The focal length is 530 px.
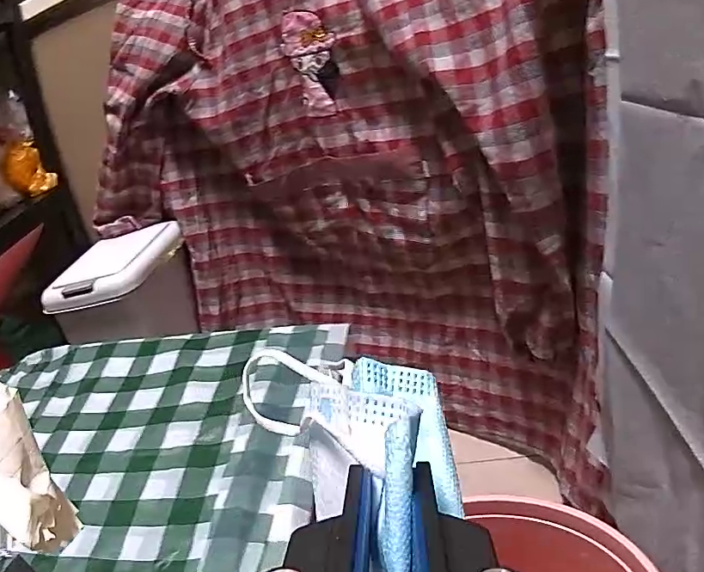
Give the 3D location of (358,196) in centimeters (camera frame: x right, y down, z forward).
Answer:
(0.8, -12.1, 70.6)

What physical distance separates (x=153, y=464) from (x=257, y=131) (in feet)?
1.712

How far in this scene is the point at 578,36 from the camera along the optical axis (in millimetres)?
401

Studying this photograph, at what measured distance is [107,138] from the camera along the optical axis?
787 mm

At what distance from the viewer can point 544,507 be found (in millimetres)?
328

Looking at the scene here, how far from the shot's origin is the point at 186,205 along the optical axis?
2.801ft

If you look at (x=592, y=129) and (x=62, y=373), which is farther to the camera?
(x=62, y=373)

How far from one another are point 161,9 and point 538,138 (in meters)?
0.634

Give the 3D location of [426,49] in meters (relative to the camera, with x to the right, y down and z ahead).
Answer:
(0.068, -0.229, 0.469)

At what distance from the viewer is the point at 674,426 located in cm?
29.0

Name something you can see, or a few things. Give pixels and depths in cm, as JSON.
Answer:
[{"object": "pink bin", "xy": [594, 548], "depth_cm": 30.3}, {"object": "blue face mask", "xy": [388, 427], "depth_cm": 13.1}]

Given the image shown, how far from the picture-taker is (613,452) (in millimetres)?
394

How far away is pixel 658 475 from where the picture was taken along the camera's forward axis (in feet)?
1.015

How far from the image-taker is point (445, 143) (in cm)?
52.3

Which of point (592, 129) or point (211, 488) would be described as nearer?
point (211, 488)

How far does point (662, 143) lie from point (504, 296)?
28.3 centimetres

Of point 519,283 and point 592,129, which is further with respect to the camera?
point 519,283

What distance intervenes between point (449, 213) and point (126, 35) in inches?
23.47
